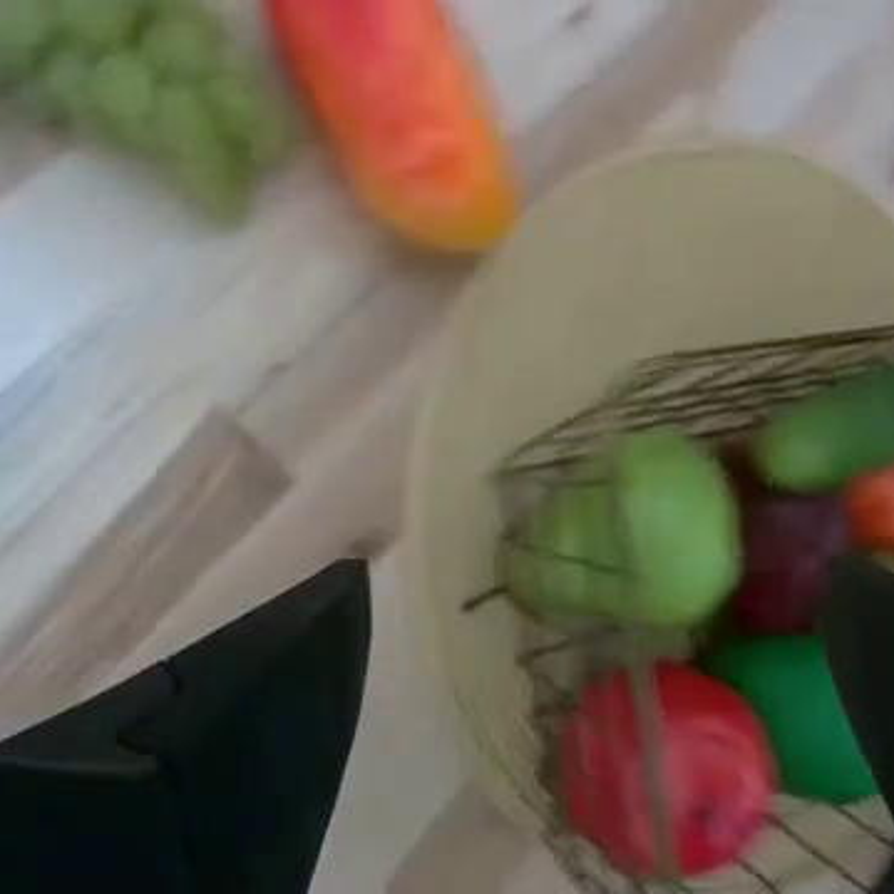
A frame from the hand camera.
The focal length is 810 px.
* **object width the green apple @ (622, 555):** 3.1 inches
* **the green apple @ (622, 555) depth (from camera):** 11.4 inches
